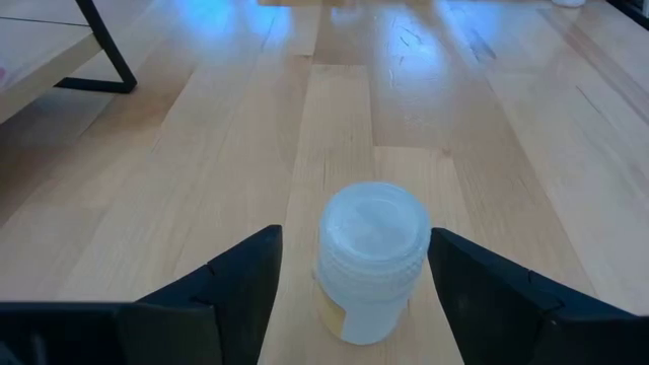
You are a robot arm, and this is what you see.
[INFO] the spot at pixel 362,337 distance from lens: 12 cm
[INFO] farther item, the spot at pixel 262,27 vs the spot at pixel 357,74: The spot at pixel 262,27
[INFO] depth at the spot at pixel 364,335: 12 cm
[INFO] depth of the spot at pixel 532,103: 24 cm
[INFO] the spot at pixel 92,118 camera range: 22 cm
[INFO] the spot at pixel 354,180 depth value: 19 cm
[INFO] dist the spot at pixel 532,103 to the spot at pixel 364,335: 21 cm
